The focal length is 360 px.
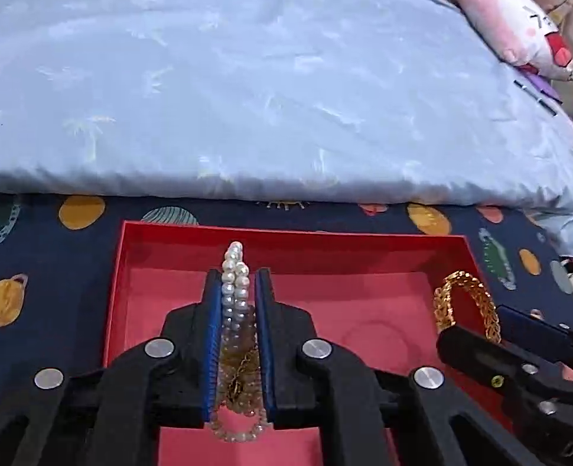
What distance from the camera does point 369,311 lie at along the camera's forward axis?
251 millimetres

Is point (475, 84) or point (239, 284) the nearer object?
point (239, 284)

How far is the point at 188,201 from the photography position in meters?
0.257

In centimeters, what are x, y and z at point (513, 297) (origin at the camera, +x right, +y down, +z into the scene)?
(22.6, 7.1, 30.7)

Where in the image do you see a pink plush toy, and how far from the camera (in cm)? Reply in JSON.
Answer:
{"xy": [515, 25], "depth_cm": 69.8}

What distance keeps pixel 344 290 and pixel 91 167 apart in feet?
0.632

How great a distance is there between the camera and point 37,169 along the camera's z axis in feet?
0.649

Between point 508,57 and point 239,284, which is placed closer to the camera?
point 239,284

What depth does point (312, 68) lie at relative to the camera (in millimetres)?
361

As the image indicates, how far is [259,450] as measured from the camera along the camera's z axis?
0.180 metres

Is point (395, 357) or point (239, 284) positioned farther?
point (395, 357)

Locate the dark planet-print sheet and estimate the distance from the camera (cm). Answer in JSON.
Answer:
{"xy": [2, 273], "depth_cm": 18.5}

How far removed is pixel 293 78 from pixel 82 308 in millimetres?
281

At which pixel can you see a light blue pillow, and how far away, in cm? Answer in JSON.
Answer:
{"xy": [238, 66], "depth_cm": 32.3}

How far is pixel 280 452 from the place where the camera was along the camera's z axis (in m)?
0.182

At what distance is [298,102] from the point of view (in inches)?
12.39

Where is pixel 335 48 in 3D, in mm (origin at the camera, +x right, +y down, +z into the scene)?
(68, -230, 416)

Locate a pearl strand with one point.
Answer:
[236,273]

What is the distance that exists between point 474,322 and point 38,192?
32.5 centimetres

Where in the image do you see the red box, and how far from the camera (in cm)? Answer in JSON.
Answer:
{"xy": [297, 240], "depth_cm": 22.1}

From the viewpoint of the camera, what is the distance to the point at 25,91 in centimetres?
22.1

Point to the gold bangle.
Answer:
[468, 303]

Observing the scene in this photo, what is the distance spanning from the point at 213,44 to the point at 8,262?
28.6cm
